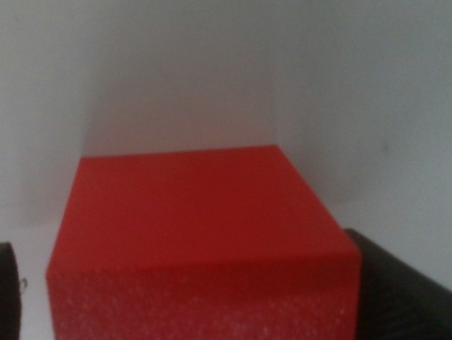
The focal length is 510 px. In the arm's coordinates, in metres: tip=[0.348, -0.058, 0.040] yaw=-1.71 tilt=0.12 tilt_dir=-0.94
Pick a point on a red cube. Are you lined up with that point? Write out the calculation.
Red cube: at (201, 242)
Spot straight below the gripper: (177, 279)
Offset right in the image: about 0.002 m
Offset up in the image: about 0.019 m
Image right, in the arm's axes = (cos(yaw), sin(yaw)) = (cos(-1.71), sin(-1.71)) = (-0.139, -0.990)
Image up, in the arm's axes = (-sin(yaw), cos(yaw)) = (0.990, -0.139)
Move = offset right * image right + offset up * image up = 0.002 * (-0.139, -0.990) + 0.019 * (0.990, -0.139) = (0.019, -0.005) m
Goal = tip + move = (0.348, -0.058) + (0.019, -0.005) = (0.367, -0.063) m
Distance to move = sqrt(0.019^2 + (-0.005)^2) = 0.01965 m
Lined up (within 0.02 m)? 0.01965 < 0.02, so yes
